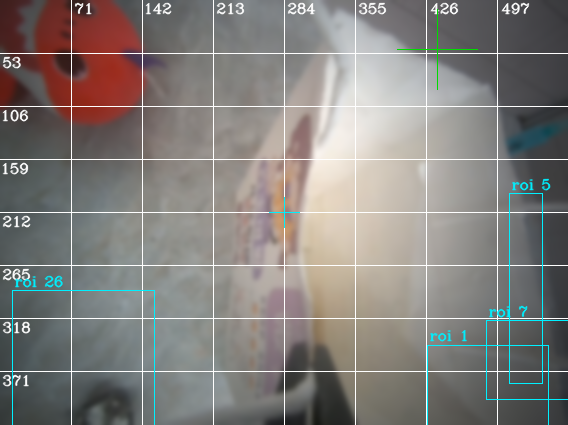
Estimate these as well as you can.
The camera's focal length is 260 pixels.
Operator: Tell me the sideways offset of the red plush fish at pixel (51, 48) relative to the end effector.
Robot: Left by 8.5 in.
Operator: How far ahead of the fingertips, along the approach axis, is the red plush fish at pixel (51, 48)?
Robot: 7.9 in.
